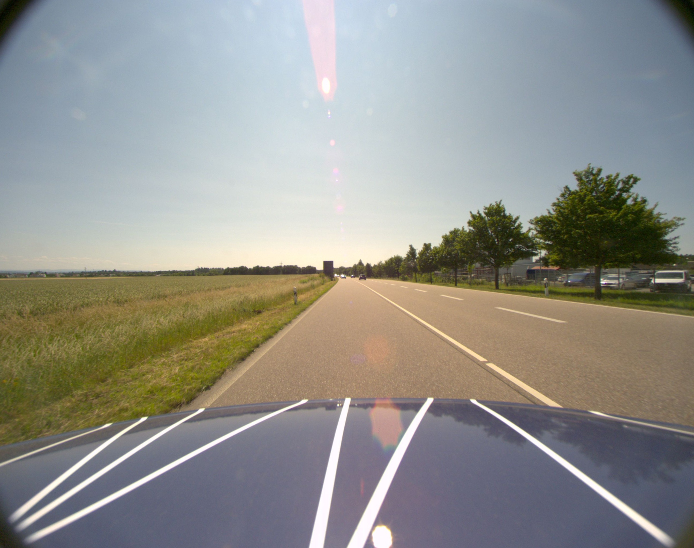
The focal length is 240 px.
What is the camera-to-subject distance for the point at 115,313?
10.0 meters

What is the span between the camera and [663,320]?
7250 mm

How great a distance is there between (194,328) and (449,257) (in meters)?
34.8

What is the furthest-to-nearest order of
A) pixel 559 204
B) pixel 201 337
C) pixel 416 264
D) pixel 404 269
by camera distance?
pixel 404 269, pixel 416 264, pixel 559 204, pixel 201 337

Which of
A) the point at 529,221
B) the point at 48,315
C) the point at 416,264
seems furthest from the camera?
the point at 416,264

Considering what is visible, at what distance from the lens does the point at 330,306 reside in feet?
41.3

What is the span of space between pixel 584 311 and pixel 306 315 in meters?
10.7

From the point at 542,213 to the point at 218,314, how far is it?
1916 cm

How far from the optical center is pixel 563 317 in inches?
321

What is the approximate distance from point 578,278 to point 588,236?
14.2 meters

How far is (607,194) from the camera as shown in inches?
564

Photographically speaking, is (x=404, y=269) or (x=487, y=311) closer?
(x=487, y=311)

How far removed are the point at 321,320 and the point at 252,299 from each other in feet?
21.5

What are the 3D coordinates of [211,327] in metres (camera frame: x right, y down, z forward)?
(-4.47, 1.66, 7.95)

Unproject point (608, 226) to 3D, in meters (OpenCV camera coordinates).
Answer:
(15.68, -3.04, 14.68)

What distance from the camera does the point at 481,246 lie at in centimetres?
2391

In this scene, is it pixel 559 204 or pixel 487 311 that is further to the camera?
pixel 559 204

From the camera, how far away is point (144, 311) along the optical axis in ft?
37.8

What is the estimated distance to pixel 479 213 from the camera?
23859 millimetres

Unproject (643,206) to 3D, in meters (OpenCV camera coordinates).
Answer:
(15.16, -3.59, 12.52)

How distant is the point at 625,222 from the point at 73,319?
1024 inches

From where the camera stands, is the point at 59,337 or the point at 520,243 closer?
the point at 59,337

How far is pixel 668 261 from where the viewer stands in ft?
55.3
